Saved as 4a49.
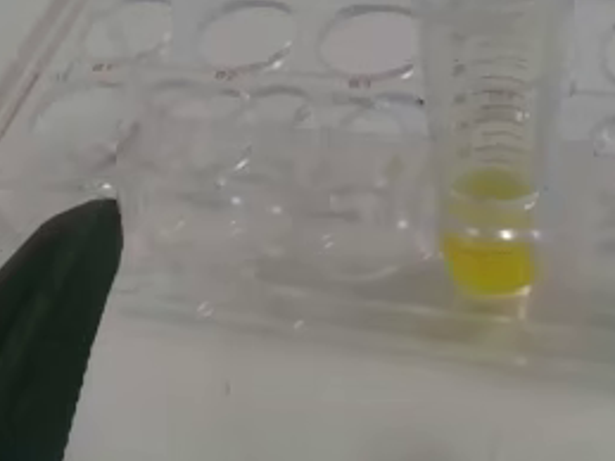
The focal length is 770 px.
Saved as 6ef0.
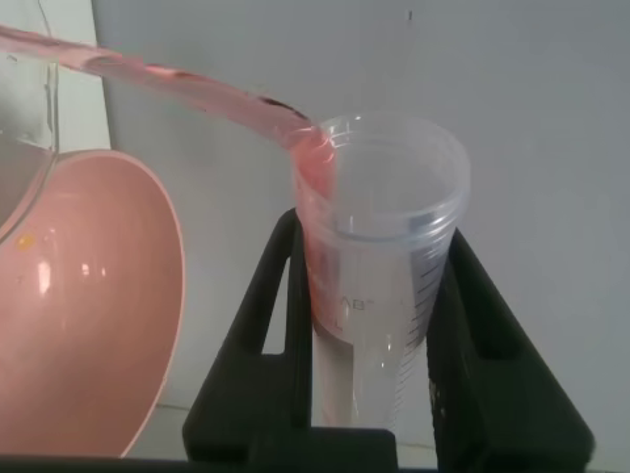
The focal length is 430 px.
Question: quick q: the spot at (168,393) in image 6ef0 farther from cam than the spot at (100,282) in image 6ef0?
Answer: Yep

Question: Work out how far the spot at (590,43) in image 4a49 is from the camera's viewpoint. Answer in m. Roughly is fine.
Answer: 0.30 metres

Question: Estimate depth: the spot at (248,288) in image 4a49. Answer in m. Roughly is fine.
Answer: 0.25 metres

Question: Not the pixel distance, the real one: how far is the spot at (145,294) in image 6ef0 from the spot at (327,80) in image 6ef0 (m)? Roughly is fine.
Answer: 0.16 metres

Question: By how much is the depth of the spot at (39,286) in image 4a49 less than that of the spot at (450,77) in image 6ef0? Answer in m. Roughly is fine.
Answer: 0.14 metres

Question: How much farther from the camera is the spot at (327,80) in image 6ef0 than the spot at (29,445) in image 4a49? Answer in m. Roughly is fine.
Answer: 0.17 metres

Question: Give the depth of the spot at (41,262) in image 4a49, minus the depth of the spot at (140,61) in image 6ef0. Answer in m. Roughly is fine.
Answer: -0.16 metres

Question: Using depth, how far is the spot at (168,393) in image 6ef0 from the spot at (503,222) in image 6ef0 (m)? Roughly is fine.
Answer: 0.31 metres

